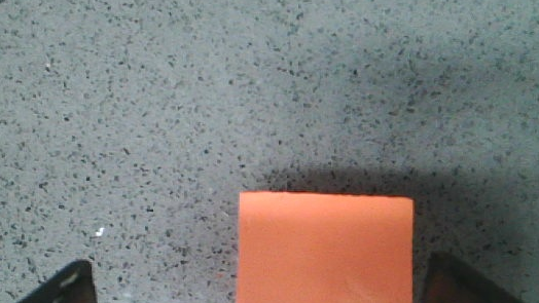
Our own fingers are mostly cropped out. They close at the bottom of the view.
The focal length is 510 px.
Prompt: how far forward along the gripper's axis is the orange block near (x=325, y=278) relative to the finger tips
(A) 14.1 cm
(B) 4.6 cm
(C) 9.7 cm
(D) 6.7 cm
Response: B

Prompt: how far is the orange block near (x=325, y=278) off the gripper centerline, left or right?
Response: Right: 1.9 cm

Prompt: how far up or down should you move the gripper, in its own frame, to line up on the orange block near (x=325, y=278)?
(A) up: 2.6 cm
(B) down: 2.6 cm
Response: B

